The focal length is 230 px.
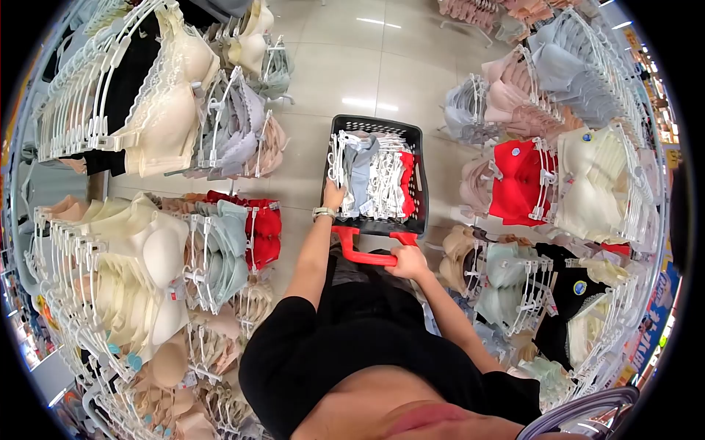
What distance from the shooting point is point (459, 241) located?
0.976 meters

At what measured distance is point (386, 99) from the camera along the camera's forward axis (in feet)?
4.374

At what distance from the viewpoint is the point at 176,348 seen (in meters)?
0.401

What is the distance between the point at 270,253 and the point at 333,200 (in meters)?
0.458

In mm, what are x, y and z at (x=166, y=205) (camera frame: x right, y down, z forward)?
(-603, -43, 599)

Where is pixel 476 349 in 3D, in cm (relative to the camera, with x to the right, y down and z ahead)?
(24.1, 23.6, 30.2)

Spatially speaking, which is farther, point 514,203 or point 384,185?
point 384,185

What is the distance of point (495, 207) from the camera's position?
0.703m

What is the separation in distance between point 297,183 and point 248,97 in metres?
0.813

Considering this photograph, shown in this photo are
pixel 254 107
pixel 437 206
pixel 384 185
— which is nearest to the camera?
pixel 254 107

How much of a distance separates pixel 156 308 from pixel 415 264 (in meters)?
0.587

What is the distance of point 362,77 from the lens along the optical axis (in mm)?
1290

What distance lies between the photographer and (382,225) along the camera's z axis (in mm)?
896

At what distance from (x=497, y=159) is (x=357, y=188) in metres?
0.559

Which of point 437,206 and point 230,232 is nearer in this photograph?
point 230,232

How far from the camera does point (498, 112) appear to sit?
0.655 m

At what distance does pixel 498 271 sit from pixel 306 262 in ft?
2.152

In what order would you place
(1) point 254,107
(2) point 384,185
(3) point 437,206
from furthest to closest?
(3) point 437,206
(2) point 384,185
(1) point 254,107

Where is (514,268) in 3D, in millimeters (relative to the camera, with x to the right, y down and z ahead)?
(580, 171, 588)

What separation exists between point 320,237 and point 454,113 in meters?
0.875

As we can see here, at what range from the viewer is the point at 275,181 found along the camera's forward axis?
4.373 feet

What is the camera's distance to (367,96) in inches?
51.54

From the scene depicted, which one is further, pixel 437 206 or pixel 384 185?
pixel 437 206
